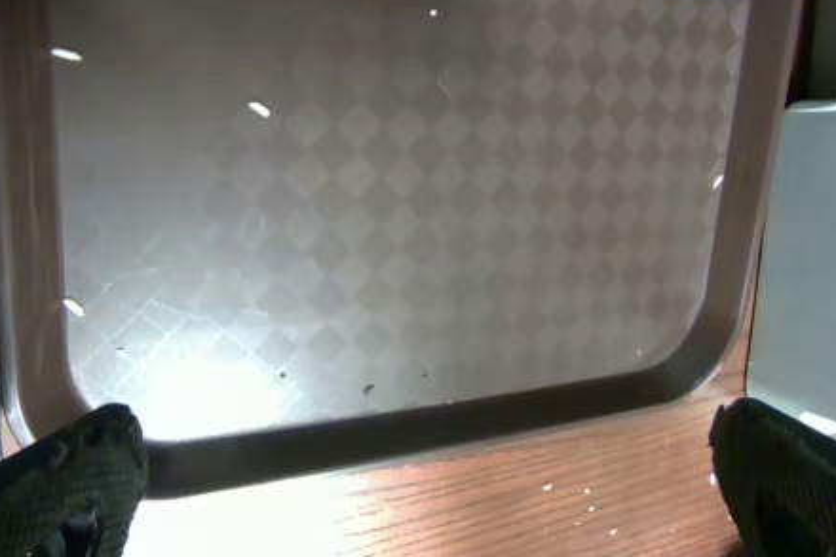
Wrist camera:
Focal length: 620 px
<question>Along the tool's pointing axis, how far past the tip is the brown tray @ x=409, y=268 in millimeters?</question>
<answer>128</answer>
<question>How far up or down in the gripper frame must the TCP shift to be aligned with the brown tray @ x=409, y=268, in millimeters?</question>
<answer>down by 47</answer>
